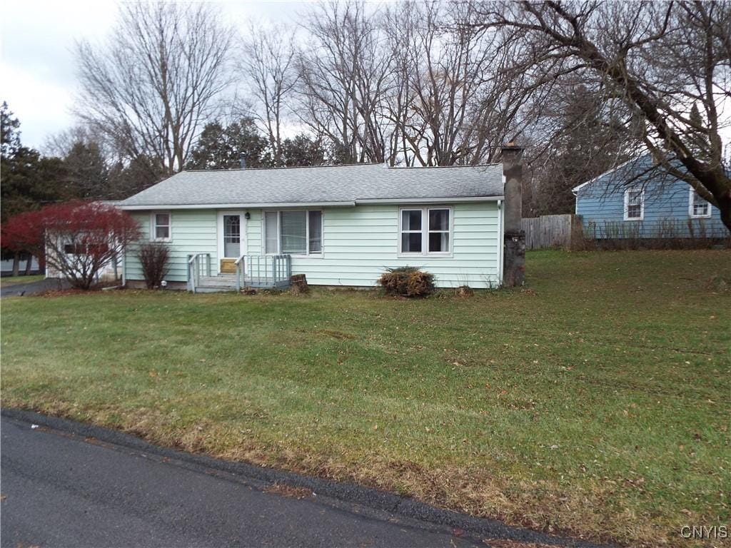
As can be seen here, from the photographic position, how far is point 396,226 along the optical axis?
43.0 ft

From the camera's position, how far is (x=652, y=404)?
470cm

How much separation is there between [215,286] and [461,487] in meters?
11.4

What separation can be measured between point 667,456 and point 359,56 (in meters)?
29.2

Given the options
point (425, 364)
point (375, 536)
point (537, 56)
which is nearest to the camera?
point (375, 536)

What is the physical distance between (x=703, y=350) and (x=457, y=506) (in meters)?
5.24

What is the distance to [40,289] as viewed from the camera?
15344 mm

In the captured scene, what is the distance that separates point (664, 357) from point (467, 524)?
4715mm

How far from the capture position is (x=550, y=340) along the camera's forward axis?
7.24 metres

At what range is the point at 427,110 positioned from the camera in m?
27.9

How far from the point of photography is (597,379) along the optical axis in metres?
5.46

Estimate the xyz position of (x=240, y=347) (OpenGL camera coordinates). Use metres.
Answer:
(-1.86, -1.09, -7.11)

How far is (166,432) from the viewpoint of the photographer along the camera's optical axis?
4270 mm

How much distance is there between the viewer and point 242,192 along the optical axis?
14.9m

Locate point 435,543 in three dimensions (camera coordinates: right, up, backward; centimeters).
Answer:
(40, -155, -273)

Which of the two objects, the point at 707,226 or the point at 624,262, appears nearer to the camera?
the point at 624,262

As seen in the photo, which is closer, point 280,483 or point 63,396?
point 280,483

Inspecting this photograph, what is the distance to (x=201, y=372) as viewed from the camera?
6.02 m

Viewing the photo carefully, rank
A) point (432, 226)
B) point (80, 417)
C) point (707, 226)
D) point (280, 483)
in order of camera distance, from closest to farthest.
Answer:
point (280, 483) < point (80, 417) < point (432, 226) < point (707, 226)

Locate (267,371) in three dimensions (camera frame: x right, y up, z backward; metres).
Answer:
(-1.24, -1.23, -6.03)

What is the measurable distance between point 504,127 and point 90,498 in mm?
10928

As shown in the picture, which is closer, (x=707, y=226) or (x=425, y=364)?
(x=425, y=364)

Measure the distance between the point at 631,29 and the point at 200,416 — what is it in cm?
1122
